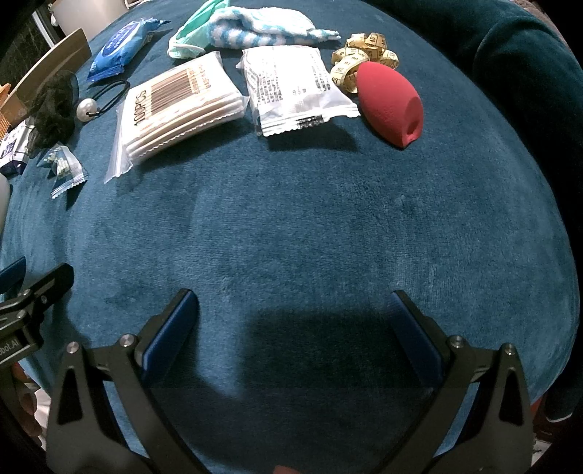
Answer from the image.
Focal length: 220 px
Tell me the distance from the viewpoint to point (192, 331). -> 0.085 metres
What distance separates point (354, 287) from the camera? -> 0.092 metres
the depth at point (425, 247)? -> 0.097 metres
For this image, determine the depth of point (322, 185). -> 0.103 metres
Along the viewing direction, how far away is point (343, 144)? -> 0.109 metres
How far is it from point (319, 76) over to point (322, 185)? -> 0.061 metres
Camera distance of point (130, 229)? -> 0.093 metres
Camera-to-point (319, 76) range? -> 0.097 metres
